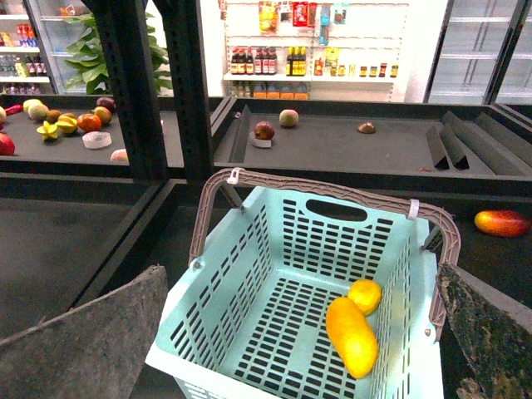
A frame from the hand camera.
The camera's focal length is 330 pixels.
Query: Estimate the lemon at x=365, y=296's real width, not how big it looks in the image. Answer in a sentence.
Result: The width across the lemon at x=365, y=296 works out to 5.6 cm.
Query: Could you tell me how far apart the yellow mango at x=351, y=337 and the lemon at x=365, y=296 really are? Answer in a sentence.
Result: The actual distance between the yellow mango at x=351, y=337 and the lemon at x=365, y=296 is close to 9.3 cm.
